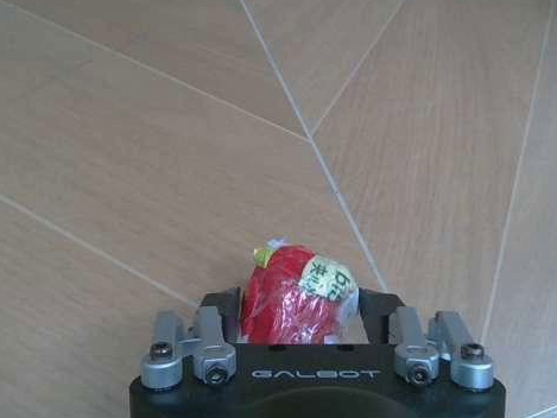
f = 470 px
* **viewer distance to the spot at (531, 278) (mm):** 276
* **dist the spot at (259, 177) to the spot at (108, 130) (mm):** 102
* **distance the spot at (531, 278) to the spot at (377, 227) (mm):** 96
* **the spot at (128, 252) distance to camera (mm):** 247
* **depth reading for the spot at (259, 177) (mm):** 291
